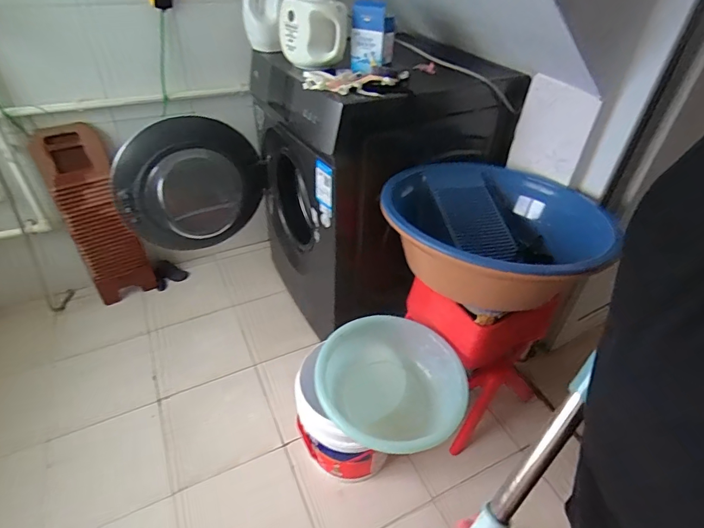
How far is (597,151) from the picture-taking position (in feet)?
3.278

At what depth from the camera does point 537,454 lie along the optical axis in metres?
0.447

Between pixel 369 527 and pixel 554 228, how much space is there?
0.865m

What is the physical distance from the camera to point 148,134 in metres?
1.220

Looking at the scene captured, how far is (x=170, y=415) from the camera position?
128.1 centimetres

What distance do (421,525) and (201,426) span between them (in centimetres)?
70.4

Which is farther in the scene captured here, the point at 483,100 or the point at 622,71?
the point at 483,100

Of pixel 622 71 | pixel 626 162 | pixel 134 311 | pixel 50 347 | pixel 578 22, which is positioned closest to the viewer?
pixel 578 22

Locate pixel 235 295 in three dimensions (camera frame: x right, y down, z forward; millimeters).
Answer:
(-476, 130, 1717)

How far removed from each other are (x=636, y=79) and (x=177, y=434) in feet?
4.901

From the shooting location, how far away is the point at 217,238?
148.4cm

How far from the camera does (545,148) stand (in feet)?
3.589

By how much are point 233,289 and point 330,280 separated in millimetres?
523

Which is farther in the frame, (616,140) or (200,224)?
(200,224)

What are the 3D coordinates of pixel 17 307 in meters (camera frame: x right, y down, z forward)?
(-1.278, 0.167, 1.604)

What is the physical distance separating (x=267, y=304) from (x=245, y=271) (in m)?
0.224

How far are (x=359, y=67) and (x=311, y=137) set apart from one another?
0.711ft

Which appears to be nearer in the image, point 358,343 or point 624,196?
point 358,343

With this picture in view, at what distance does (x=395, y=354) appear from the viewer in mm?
981

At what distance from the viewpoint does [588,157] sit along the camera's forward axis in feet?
3.353

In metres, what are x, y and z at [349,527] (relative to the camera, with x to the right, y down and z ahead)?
(-0.008, 0.665, 1.059)

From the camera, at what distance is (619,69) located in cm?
87.8

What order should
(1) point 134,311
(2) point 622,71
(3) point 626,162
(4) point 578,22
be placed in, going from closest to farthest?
(4) point 578,22 < (2) point 622,71 < (3) point 626,162 < (1) point 134,311
